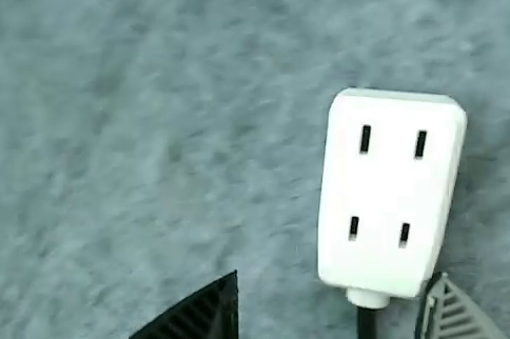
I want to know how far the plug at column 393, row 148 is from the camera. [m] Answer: approximately 0.12 m
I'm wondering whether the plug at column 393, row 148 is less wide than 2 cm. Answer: no
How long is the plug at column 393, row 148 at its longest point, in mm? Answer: approximately 59 mm
